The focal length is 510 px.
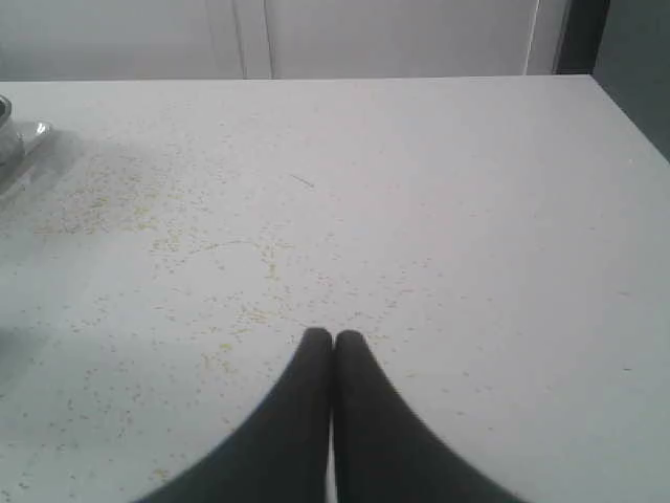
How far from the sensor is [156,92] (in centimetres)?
69.7

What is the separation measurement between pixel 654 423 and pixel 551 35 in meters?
0.955

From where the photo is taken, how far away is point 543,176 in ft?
1.571

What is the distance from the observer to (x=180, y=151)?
1.823 feet

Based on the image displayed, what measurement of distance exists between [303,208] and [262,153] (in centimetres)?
11.7

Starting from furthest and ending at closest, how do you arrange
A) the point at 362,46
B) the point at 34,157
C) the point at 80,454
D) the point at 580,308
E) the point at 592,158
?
the point at 362,46 > the point at 34,157 > the point at 592,158 > the point at 580,308 > the point at 80,454

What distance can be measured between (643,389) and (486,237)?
0.503 ft

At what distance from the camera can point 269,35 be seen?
1.115m

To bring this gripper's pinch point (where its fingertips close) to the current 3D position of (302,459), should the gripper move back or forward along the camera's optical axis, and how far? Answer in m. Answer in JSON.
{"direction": "back", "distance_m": 0.052}

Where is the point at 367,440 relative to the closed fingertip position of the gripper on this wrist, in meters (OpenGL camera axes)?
(0.005, 0.002, 0.047)

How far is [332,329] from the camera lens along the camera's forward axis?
0.341m

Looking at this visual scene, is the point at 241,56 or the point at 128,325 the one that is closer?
the point at 128,325

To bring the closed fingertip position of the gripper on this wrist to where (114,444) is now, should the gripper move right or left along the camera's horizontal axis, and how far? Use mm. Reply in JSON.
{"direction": "left", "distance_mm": 118}

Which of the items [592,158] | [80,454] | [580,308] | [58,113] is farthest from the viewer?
[58,113]

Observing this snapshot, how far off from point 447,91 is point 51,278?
1.603ft

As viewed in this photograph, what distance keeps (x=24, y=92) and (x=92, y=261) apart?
1.466ft

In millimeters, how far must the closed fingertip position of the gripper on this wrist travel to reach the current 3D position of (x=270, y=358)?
213

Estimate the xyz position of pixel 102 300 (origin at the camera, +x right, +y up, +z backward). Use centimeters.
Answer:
(-16.7, -5.1, -37.5)

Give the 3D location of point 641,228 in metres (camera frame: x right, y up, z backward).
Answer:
(0.242, 0.001, -0.409)

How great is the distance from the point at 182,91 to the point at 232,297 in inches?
16.59

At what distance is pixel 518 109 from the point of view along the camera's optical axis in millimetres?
598

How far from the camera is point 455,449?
10.67 inches

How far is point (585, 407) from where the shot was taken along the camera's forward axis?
28.7cm

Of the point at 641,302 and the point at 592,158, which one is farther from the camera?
the point at 592,158

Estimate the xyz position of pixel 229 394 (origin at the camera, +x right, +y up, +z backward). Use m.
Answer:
(-0.061, -0.097, -0.305)

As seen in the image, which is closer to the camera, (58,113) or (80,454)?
(80,454)

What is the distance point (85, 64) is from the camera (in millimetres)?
1201
